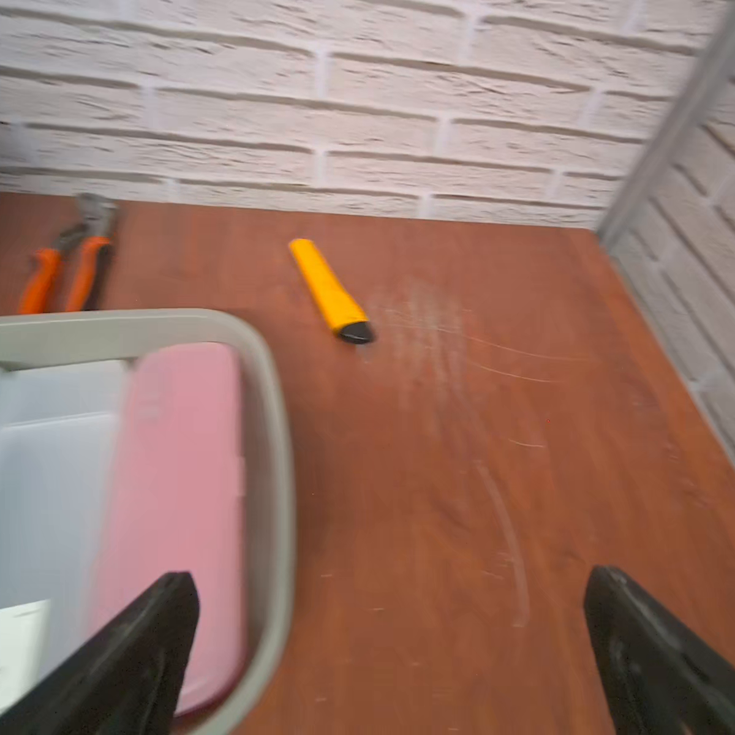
- Left or right: where is the pink case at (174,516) relative to the jaws?
- Left, judging by the image.
- Robot, how far forward along the gripper's axis is the pink case from your fingertips, in cm?
- Around 12.2cm forward.
- What is the lateral distance, with direction, from the gripper tips to the shallow grey-green plastic storage box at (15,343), in cm?
- 27.8cm left or so.
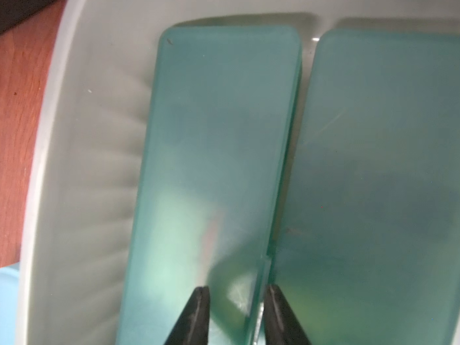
- Robot, how far forward along the gripper's axis is the green case at (226,72) from your fingertips, in cm?
- Around 4.3cm forward.
- What is the lateral distance, with direction, from the gripper tips to the green case at (226,72), in cm?
- 0.7cm left or so.
